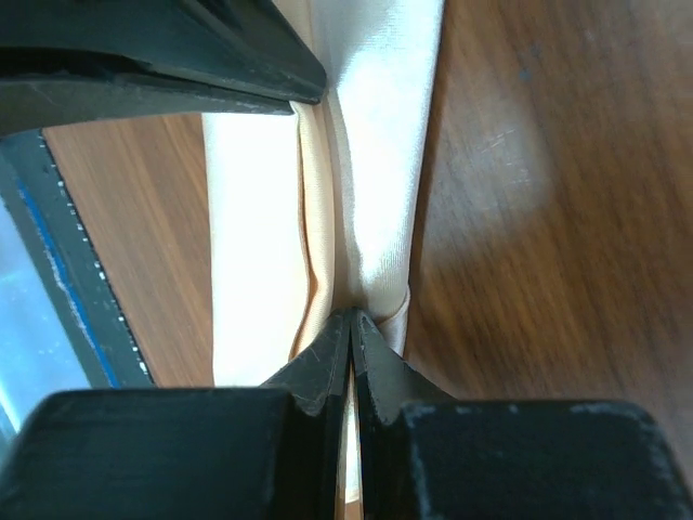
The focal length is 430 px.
distance from camera to the spot at pixel [393, 101]? No need to be exact. Answer: Looks like 119 mm.
I'd like to know how much farther the spot at pixel [282, 353] is than the spot at pixel [210, 70] from where the camera is. No need to be exact. Answer: Roughly 92 mm.
The spot at pixel [393, 101] is how far from the spot at pixel [209, 142]? No need to be exact. Answer: My estimate is 82 mm.
Please tell me the depth of the spot at pixel [14, 259] as seen from the camera. No need to be exact. Answer: About 374 mm from the camera.
Which object, the spot at pixel [507, 402] or the spot at pixel [209, 142], has more distance to the camera? Answer: The spot at pixel [209, 142] is the more distant one.
Estimate the camera's range to the spot at pixel [410, 179]. No need to be exact. Answer: 123 mm from the camera.
